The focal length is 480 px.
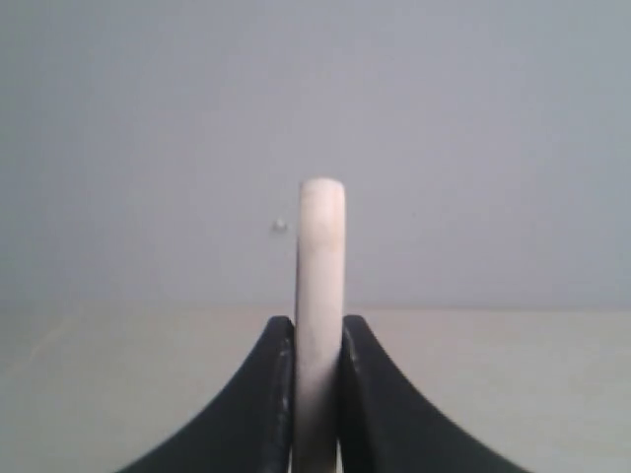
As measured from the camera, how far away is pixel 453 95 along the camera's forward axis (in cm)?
44.1

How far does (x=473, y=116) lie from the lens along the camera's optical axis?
0.443 metres

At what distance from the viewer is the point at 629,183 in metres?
0.415

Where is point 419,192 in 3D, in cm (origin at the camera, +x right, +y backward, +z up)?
(11.0, -50.6, 2.6)

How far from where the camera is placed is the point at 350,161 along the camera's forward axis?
20.69 inches

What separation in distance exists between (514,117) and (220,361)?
18.57 inches

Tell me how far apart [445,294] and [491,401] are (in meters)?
0.135

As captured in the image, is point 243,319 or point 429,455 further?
point 243,319

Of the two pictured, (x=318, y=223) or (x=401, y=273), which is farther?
(x=401, y=273)

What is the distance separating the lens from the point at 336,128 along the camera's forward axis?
1.683ft

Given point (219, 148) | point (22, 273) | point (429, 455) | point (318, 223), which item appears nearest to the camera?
point (429, 455)

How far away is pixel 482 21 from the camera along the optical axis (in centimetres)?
39.9

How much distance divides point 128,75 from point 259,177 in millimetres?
206

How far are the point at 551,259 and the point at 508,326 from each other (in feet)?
0.292

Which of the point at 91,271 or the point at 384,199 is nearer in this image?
the point at 384,199

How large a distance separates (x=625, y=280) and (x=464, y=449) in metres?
0.477

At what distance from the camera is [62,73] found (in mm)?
654

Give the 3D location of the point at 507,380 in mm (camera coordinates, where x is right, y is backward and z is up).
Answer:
(182, -461, -153)

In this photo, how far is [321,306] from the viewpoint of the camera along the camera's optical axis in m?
0.097

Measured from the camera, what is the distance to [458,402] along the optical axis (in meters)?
0.460

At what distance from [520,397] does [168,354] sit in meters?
0.485

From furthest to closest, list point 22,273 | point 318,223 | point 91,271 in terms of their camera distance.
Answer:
point 22,273, point 91,271, point 318,223

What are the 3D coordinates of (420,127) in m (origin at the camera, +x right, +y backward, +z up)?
(0.103, -0.471, 0.087)
